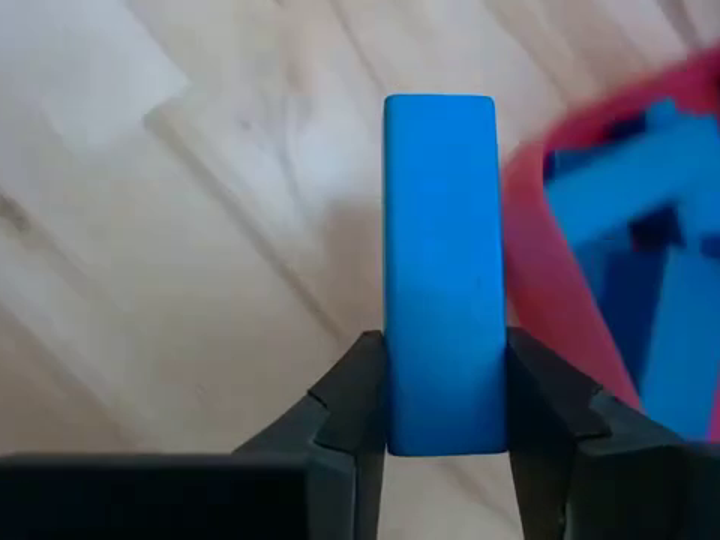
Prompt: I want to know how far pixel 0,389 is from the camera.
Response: 16.5 centimeters

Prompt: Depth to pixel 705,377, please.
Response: 15.0 centimeters

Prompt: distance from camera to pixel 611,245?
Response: 17.0 centimeters

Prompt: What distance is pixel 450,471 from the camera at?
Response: 18.9 centimeters

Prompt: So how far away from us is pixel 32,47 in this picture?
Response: 16.6 centimeters

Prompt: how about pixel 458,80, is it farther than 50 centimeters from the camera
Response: No

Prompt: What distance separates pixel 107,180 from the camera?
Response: 17.0 centimeters

